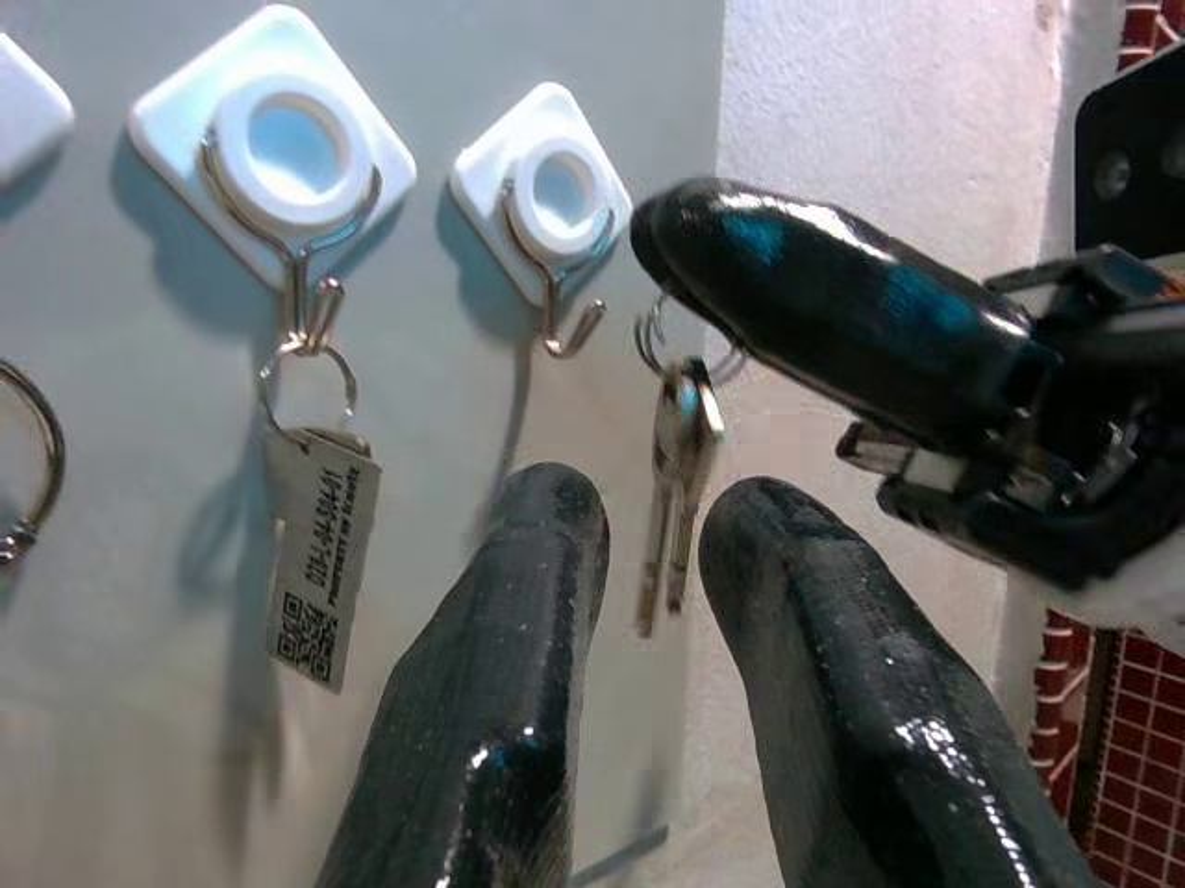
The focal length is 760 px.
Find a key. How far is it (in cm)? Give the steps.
Location: (323, 472)
Edges: (324, 430), (324, 685)
Apparent size = 685 - 430 = 255 px
Real size ≈ 5.4 cm
Distance = focal length · real size / apparent size = 760 · 5.4 / 255 = 16.1 cm
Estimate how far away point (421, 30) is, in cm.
15.4
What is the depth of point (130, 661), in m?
0.138
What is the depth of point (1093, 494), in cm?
13.8
